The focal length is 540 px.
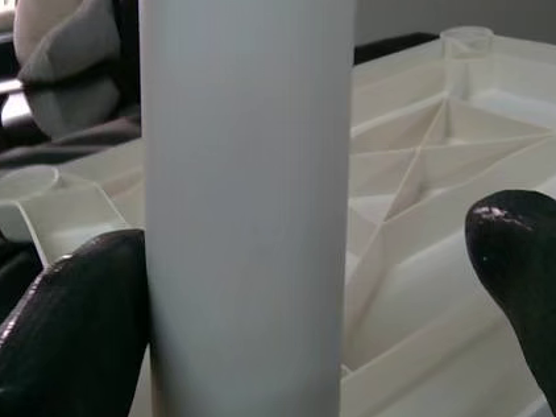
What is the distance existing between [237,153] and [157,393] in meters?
0.043

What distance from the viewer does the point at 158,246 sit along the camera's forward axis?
0.084 meters

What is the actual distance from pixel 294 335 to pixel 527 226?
0.042 meters

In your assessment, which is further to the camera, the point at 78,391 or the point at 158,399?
the point at 158,399

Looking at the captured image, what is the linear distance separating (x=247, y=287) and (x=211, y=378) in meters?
0.015

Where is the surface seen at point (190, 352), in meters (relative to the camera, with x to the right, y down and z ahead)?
(-0.013, 0.022, 0.082)

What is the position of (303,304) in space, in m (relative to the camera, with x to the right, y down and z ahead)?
(0.004, 0.014, 0.081)

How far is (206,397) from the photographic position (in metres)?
0.082

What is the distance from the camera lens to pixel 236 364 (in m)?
0.080

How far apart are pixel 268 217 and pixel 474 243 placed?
0.150 feet

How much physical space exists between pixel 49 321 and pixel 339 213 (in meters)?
0.044

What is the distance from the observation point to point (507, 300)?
9.0 centimetres

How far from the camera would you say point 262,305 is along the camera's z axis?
0.079 meters

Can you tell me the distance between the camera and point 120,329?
0.250ft

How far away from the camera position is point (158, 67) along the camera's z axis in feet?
0.258

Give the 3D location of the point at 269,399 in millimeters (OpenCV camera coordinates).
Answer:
(-1, 29, 81)

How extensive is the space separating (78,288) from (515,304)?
0.221 feet

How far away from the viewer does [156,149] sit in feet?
0.269

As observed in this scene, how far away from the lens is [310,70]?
7.7 centimetres
